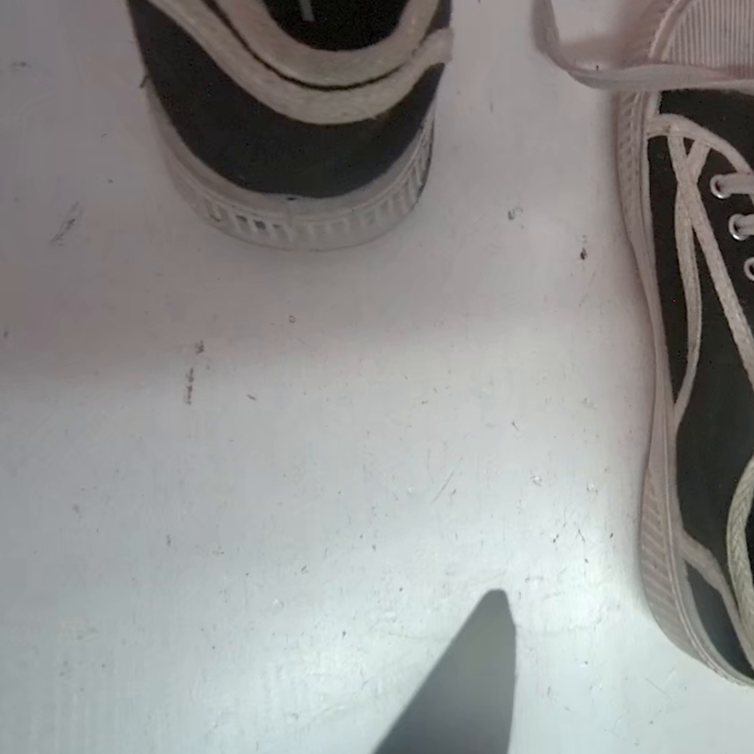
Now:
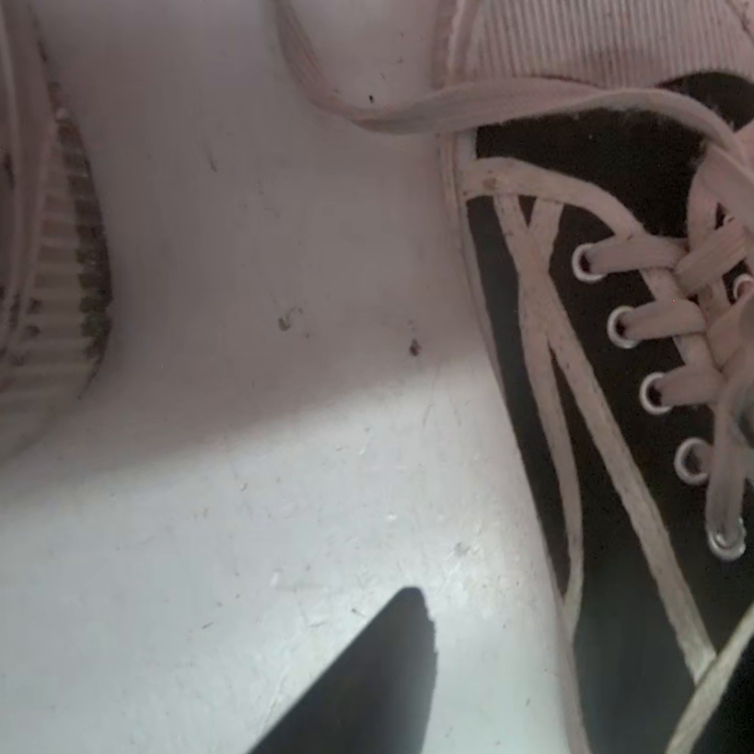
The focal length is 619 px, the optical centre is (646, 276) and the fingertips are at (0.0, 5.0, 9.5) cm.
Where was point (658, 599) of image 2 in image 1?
[747, 380]
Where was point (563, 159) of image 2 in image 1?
[710, 124]
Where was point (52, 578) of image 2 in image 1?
[347, 338]
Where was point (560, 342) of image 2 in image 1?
[699, 226]
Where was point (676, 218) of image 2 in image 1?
out of view
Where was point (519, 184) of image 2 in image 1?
[685, 131]
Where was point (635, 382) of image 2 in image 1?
[741, 261]
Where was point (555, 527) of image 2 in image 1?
[678, 344]
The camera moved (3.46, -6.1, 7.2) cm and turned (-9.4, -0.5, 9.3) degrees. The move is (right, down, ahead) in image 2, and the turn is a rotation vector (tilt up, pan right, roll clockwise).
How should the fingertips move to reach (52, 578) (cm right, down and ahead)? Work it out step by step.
Match in image 1: (347, 338)
Lens distortion: small
With the camera's turn undone = (347, 338) rotated by (9.4, 0.5, -9.3) degrees = (362, 283)
Disparity in x = 362 - 52 = 310 px
Pixels from centre = 362 - 646 = -284 px
Depth = (focal length * move right - pixels from centre * move ahead) / disparity = (619 * 3.46 - (-284) * 7.2) / 310 = (2141.74 - (-2044.8)) / 310 = 4186.54 / 310 = 13.5 cm
Right of the camera ≈ -13.0 cm
Down from the camera ≈ 6.2 cm
Offset = (right, down, depth) - fingertips = (-13.0, 6.2, 13.5) - (0.0, 5.0, 9.5) = (-13.0, 1.2, 4.0) cm
Would the fingertips close on that exact spot? no
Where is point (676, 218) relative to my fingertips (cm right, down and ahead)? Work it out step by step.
Match in image 1: out of view, so can't triangulate
Depth by eye ≈ 15.0 cm
Right of the camera = (x - centre x) * depth / focal length = (676 - 646) * 15.0 / 619 = 0.7 cm
Down from the camera = (y - centre y) * depth / focal length = (218 - 276) * 15.0 / 619 = -1.4 cm
Offset = (right, down, depth) - fingertips = (0.7, -1.4, 15.0) - (0.0, 5.0, 9.5) = (0.7, -6.4, 5.5) cm
Would the fingertips close on that exact spot? no
